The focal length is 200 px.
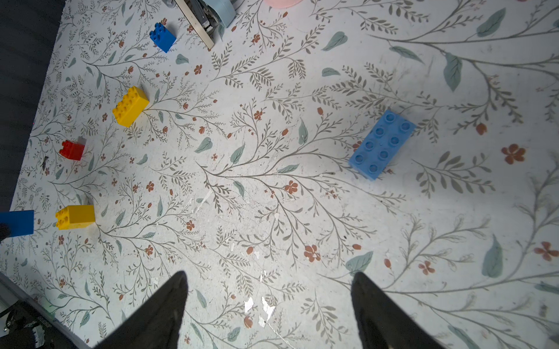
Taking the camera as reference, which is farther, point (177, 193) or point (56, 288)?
point (56, 288)

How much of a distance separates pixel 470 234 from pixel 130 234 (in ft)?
1.477

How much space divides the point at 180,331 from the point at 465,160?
1.296 ft

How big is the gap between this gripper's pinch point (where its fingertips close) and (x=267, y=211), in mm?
159

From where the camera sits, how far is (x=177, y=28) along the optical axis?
1.175ft

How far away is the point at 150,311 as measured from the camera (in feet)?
0.228

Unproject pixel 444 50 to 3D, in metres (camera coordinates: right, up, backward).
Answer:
(0.187, 0.120, -0.210)

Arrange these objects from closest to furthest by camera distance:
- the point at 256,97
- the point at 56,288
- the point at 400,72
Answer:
the point at 400,72
the point at 256,97
the point at 56,288

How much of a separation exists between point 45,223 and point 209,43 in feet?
1.639

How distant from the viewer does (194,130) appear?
313mm

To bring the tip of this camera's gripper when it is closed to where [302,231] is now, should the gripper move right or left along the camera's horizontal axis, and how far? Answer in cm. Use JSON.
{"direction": "right", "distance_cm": 3.8}

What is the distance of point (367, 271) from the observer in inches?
8.17

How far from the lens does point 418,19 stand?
22.2 cm

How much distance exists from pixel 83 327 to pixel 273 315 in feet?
1.170

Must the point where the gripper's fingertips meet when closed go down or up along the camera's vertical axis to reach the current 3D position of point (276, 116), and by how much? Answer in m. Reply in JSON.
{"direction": "up", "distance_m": 0.120}

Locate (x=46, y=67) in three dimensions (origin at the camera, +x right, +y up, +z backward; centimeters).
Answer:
(-60.6, 26.1, -52.7)

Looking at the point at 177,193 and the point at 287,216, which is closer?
the point at 287,216

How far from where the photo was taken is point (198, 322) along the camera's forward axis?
0.877ft

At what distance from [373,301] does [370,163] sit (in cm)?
14.9

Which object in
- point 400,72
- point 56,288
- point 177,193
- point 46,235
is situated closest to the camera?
point 400,72

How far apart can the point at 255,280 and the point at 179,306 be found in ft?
0.581

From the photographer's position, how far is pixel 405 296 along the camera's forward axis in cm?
19.4

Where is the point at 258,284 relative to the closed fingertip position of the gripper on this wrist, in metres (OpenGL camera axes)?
(-0.016, -0.083, -0.151)

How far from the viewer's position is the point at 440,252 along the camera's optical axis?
0.189 metres

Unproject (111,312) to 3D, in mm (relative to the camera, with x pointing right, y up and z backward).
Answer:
(-263, -219, -323)

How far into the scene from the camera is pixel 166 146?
33.0 cm

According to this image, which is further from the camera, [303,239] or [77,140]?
[77,140]
